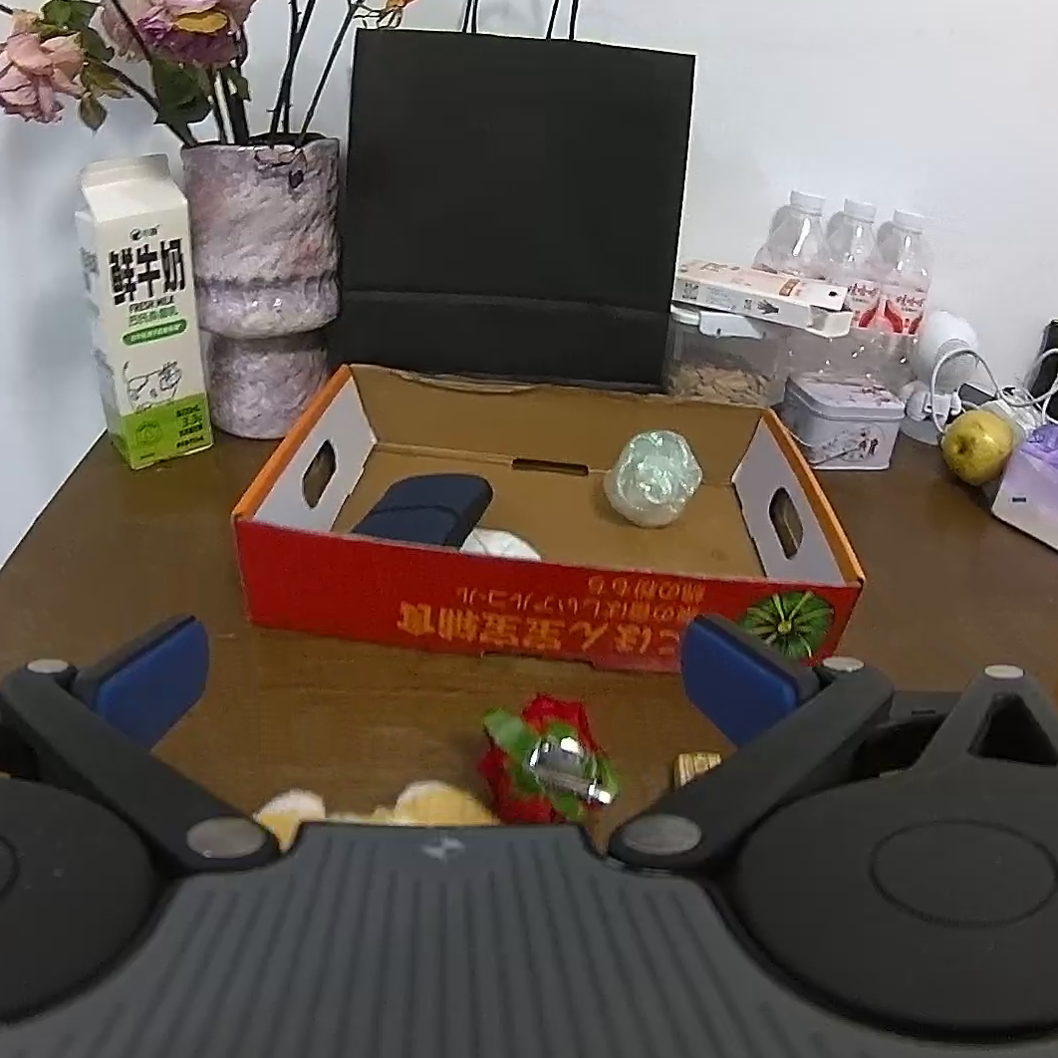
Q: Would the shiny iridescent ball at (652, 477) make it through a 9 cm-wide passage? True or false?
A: true
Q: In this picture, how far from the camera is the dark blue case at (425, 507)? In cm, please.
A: 44.2 cm
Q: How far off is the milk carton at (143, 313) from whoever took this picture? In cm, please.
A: 51.1 cm
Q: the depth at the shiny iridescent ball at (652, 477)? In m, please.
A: 0.482 m
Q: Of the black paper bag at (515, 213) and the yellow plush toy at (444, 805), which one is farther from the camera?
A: the black paper bag
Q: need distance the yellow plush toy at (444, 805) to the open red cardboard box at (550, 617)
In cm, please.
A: 14.4 cm
